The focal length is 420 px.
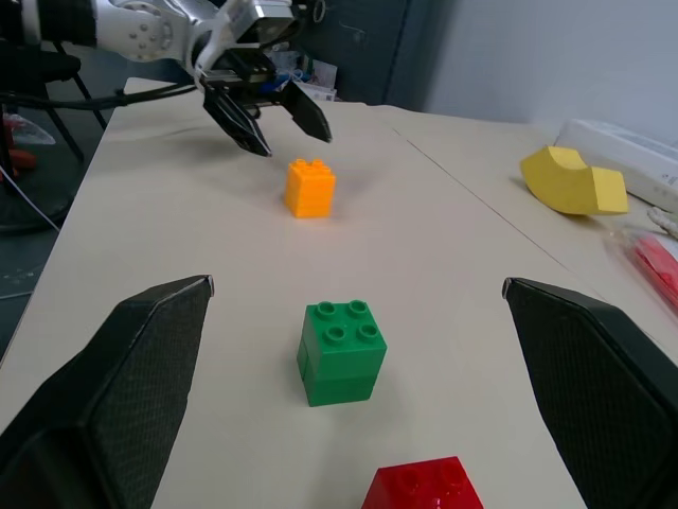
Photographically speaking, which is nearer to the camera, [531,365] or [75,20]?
[531,365]

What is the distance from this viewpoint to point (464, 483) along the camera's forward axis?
0.14 m

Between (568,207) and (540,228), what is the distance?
71mm

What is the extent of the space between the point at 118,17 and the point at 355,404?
365 millimetres

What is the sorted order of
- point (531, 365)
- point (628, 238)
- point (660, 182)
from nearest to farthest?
point (531, 365)
point (628, 238)
point (660, 182)

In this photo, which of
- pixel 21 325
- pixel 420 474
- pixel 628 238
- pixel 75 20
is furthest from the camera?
pixel 628 238

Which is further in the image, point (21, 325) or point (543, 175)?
point (543, 175)

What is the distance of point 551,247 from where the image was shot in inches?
15.31

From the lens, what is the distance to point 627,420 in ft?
0.20

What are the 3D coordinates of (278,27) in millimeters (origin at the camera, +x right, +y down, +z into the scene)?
(-44, -179, 328)

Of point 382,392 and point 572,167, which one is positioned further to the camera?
point 572,167

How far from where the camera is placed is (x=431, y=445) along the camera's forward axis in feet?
0.62

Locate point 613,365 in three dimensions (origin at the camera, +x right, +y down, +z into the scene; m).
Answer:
(0.044, 0.018, 0.064)

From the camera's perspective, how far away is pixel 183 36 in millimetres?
362

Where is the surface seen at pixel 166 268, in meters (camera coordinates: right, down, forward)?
(-0.104, 0.010, 0.261)

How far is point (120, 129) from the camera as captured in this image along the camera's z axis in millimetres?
428

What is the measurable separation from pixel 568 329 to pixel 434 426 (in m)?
0.14

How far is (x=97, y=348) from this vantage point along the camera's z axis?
0.207 feet

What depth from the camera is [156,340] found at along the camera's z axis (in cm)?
7.1

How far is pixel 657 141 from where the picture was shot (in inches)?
26.88

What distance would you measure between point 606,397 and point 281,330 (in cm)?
18.3

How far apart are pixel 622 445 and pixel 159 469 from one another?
74 millimetres

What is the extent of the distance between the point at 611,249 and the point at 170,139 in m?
0.46
